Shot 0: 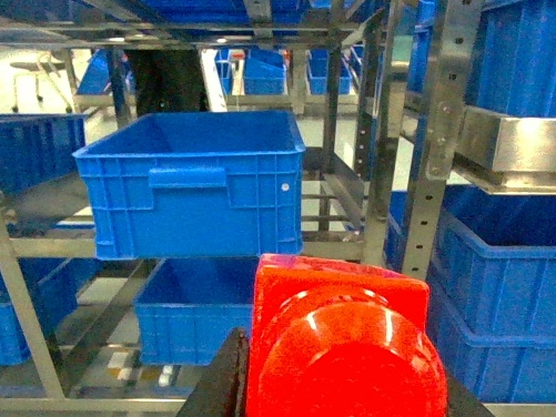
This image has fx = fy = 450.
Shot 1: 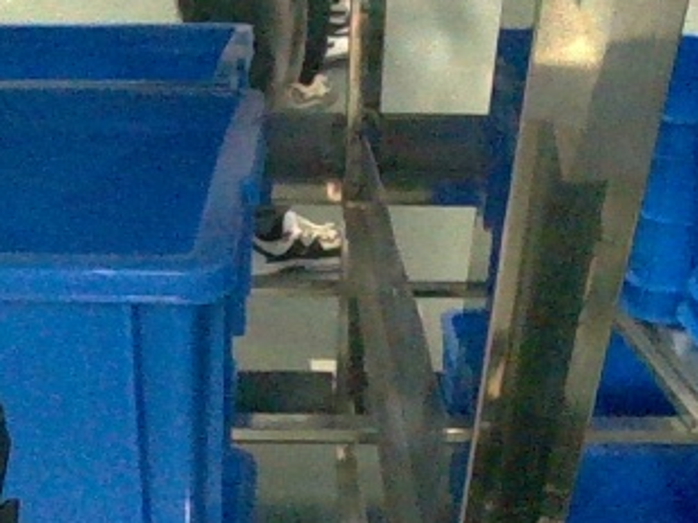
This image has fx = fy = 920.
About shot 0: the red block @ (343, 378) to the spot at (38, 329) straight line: 974 millimeters
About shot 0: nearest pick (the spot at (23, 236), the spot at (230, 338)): the spot at (230, 338)
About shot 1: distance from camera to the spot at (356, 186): 988 millimeters
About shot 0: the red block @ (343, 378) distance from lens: 63 millimeters
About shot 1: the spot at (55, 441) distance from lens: 401 millimeters
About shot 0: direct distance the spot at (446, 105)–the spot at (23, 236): 757 millimeters
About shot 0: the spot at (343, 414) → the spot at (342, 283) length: 22 millimeters
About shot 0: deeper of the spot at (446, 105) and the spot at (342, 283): the spot at (446, 105)
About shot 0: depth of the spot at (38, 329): 876 millimeters
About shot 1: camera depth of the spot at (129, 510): 420 millimeters
